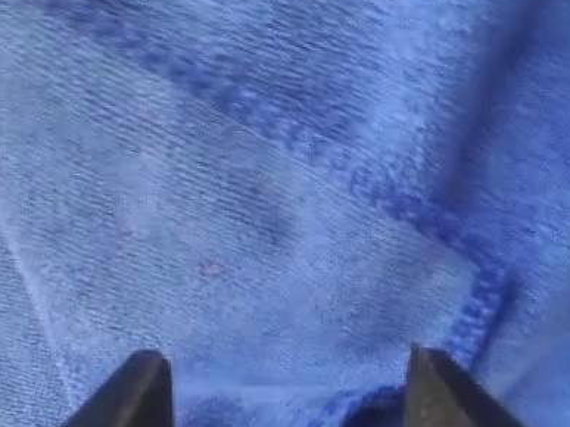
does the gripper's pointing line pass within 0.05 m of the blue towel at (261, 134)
yes

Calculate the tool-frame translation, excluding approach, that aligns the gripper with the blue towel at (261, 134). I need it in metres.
left: 0.004 / up: 0.038

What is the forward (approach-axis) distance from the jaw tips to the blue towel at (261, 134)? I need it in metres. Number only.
0.026

